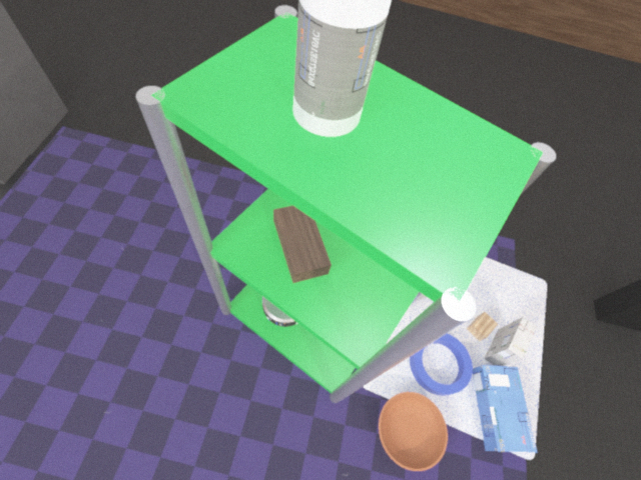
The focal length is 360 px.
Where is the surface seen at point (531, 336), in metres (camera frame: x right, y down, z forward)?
(0.360, 0.165, 0.622)

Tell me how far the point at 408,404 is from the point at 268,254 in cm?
37.1

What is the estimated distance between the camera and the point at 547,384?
1625 mm

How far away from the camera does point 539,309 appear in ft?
2.434

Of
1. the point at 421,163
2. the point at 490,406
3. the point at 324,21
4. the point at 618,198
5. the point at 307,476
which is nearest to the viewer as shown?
the point at 324,21

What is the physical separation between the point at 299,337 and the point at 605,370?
1.764m

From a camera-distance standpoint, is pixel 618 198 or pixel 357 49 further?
pixel 618 198

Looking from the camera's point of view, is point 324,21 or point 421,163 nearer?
point 324,21

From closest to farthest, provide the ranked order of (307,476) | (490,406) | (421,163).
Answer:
(421,163)
(307,476)
(490,406)

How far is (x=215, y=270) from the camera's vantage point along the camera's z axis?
19.72 inches

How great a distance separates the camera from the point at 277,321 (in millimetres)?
626

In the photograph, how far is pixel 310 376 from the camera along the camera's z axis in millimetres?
625

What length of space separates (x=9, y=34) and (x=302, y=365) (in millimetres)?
2052

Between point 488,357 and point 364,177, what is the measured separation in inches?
22.42

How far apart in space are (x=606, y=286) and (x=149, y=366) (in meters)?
2.211

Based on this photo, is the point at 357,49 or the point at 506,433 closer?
the point at 357,49

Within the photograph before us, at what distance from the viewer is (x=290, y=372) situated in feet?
2.072

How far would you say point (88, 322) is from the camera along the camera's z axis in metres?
0.635

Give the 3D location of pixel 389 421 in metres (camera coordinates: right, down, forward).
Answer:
(0.114, 0.301, 0.603)

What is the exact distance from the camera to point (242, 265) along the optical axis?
1.480 ft

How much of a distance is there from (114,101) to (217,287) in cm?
213.1

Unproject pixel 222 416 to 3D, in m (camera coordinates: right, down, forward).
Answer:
(-0.158, 0.285, 0.587)

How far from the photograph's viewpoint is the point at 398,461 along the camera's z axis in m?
0.559
